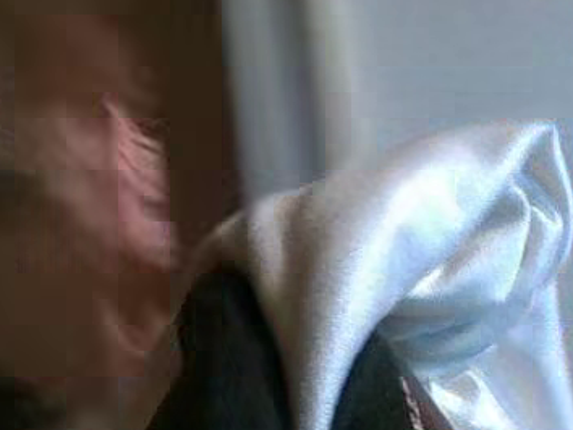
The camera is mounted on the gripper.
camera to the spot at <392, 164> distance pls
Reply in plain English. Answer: Close to 9.3 centimetres.
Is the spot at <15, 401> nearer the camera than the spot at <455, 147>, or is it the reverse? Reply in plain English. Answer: The spot at <455, 147>, I think.
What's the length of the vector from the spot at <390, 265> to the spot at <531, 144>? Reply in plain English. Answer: Roughly 4.5 centimetres in a straight line.
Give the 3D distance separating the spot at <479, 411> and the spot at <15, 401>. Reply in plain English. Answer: About 75.8 centimetres apart.
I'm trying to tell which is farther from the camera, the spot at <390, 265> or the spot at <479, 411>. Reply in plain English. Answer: The spot at <479, 411> is deeper.
